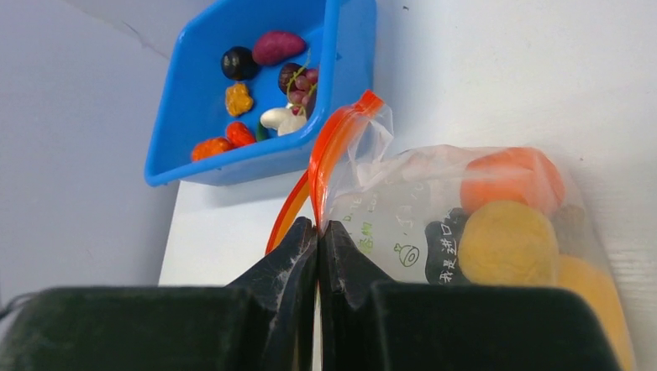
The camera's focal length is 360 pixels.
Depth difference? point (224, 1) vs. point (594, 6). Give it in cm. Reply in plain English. Just about 23.5 cm.
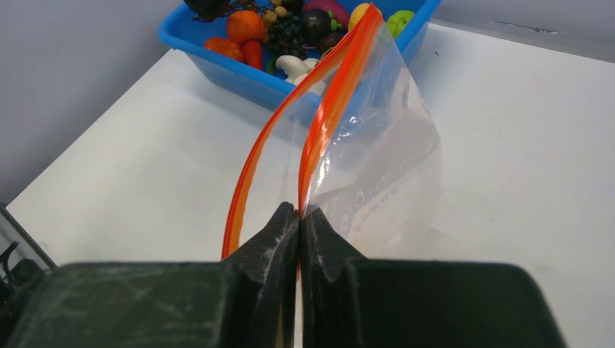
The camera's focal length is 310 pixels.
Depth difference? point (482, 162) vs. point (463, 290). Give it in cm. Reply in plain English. Just about 39.2 cm.
